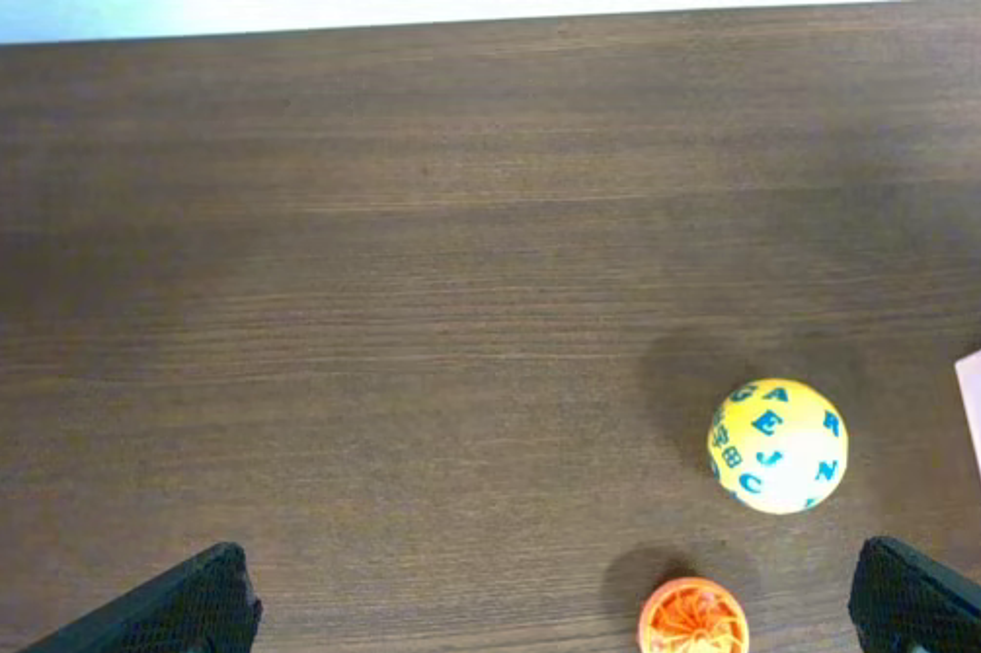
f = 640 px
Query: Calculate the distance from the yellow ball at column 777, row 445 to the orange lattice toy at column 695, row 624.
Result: 0.094 m
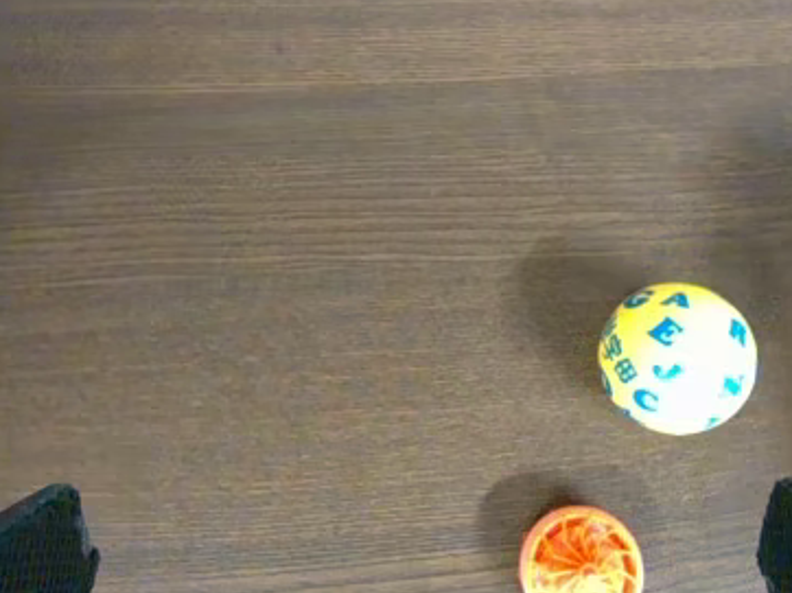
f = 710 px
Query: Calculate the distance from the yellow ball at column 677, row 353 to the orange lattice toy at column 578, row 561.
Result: 0.097 m
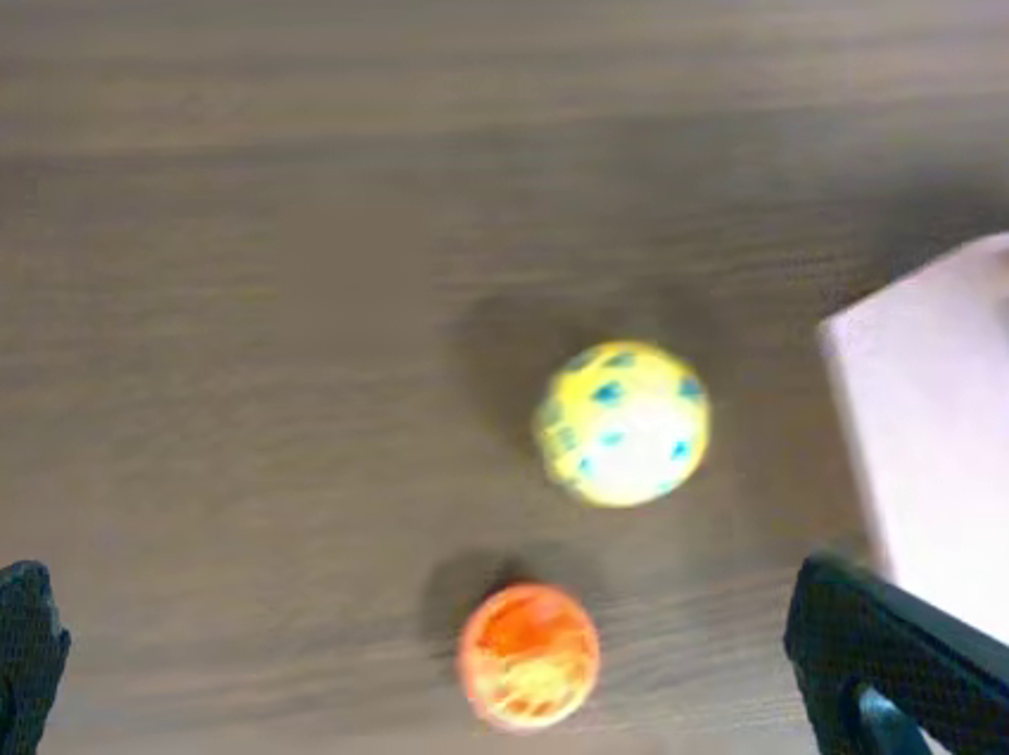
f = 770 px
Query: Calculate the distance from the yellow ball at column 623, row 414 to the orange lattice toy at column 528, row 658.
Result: 0.103 m
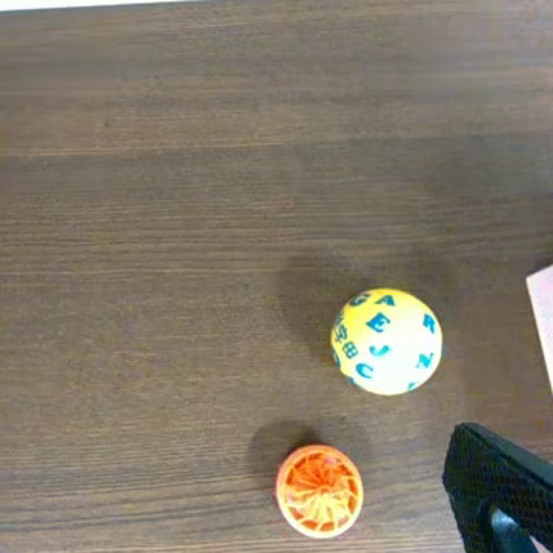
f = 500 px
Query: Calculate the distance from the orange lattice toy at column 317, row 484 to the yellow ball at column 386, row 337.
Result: 0.098 m
